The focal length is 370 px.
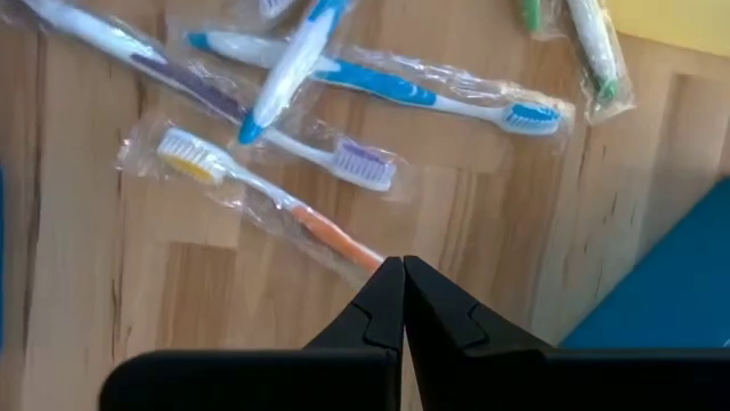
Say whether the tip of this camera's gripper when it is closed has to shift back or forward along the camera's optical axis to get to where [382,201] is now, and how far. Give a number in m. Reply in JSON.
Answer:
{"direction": "forward", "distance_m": 0.072}

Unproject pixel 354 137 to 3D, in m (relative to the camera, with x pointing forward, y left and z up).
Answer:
(0.177, 0.009, 0.032)

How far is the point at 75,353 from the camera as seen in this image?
0.164 metres

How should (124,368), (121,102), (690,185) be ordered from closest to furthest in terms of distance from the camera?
1. (124,368)
2. (121,102)
3. (690,185)

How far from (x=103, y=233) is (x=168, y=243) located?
0.028 meters

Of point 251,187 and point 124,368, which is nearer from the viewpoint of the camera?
point 124,368

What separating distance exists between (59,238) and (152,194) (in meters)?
0.043

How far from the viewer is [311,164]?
17.5cm

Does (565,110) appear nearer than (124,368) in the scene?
No

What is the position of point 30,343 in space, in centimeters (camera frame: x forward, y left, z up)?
(16.1, 15.1, -6.1)

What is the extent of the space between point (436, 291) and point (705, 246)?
19.0 cm

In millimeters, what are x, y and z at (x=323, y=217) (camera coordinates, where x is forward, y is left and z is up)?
(178, 24, -6)

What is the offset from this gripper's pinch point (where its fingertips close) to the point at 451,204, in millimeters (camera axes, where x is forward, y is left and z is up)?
(78, -29, 19)

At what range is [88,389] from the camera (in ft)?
0.543

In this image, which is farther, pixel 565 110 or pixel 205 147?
pixel 565 110

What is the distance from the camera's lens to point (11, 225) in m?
0.157

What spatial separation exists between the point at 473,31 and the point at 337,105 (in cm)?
7.8

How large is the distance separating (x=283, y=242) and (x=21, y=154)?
11.7 cm

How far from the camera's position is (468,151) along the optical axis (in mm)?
187

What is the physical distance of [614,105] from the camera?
0.190 m

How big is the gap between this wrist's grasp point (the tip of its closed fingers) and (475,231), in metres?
0.091

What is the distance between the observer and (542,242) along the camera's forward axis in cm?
19.6

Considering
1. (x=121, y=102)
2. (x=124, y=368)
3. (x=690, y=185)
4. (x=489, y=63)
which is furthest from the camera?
(x=690, y=185)

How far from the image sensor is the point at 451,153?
18.5cm

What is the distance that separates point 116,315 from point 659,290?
0.264 metres

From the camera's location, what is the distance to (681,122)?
0.206m

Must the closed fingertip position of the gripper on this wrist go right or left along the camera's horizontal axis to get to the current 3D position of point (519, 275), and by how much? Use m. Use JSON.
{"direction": "right", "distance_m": 0.067}
